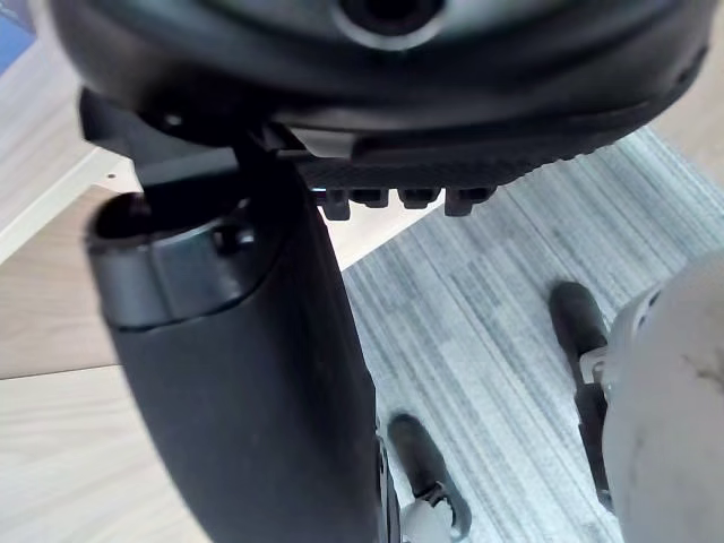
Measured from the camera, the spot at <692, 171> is 58 centimetres away.
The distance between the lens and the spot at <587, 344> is 53 centimetres.
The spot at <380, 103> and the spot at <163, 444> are 6 centimetres apart.
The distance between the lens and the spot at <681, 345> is 12 centimetres.
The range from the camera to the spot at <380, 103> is 4 centimetres.
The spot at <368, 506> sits 7 centimetres from the camera.
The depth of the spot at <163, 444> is 5 centimetres.
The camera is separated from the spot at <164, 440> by 5 centimetres.
